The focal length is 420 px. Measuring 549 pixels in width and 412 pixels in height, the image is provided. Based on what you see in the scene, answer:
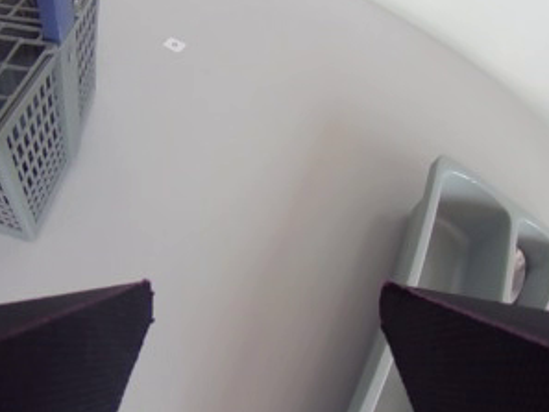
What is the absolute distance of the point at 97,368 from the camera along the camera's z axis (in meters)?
0.08

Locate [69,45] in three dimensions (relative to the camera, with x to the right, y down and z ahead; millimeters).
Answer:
(-107, -83, 189)

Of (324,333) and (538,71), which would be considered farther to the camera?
(538,71)

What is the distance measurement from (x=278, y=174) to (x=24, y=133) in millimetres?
199

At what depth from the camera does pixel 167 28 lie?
37.7 cm

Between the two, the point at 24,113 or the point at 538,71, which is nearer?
the point at 24,113

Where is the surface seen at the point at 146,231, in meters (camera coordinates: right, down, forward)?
(-0.087, 0.018, 0.277)

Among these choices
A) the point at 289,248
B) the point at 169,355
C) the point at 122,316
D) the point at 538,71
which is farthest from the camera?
the point at 538,71

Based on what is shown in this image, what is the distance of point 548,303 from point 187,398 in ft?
0.96

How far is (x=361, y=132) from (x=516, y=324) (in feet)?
1.11

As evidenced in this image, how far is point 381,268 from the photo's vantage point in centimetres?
32.1

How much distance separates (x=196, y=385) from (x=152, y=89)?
0.775 feet

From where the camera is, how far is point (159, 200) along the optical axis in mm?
291

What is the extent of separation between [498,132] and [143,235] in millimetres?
437

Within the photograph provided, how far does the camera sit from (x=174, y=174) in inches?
12.00

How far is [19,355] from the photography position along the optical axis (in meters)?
0.05

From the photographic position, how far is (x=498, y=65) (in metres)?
0.54

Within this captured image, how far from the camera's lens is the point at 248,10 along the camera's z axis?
43.0 centimetres

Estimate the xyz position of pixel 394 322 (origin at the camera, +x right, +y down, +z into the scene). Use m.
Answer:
(0.031, 0.031, 0.104)

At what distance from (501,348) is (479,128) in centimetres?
46.8

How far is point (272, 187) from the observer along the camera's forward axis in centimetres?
32.6

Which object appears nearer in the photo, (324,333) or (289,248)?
(324,333)

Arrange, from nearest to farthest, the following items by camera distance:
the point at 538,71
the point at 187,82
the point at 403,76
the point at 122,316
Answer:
the point at 122,316
the point at 187,82
the point at 403,76
the point at 538,71
